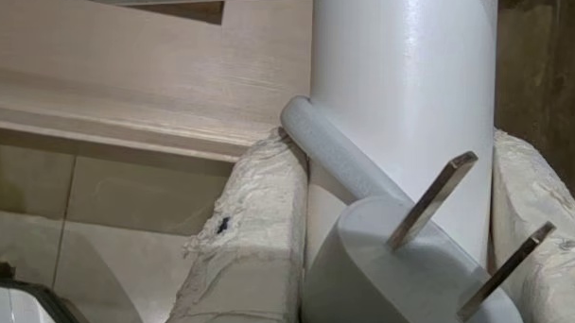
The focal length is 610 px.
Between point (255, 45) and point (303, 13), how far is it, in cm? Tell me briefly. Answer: Straight-line distance, point (303, 13) to point (255, 45): 8 cm.
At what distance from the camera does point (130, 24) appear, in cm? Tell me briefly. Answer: Point (130, 24) lies at roughly 77 cm from the camera.
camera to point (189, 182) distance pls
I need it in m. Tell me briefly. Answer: Relative to the camera, point (189, 182) sits at a depth of 1.01 m.
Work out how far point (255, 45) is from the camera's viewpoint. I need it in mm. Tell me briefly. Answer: Seen from the camera, point (255, 45) lies at a depth of 786 mm.
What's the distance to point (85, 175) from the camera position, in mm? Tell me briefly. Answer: Along the camera's viewing axis, point (85, 175) is 990 mm out.
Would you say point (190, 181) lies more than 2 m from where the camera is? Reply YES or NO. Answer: NO
